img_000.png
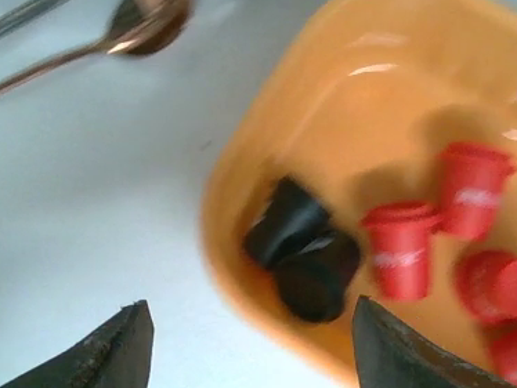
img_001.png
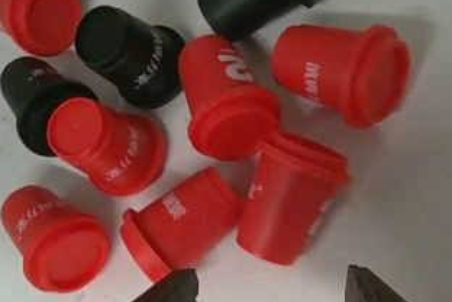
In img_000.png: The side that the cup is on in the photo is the right.
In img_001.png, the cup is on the left.
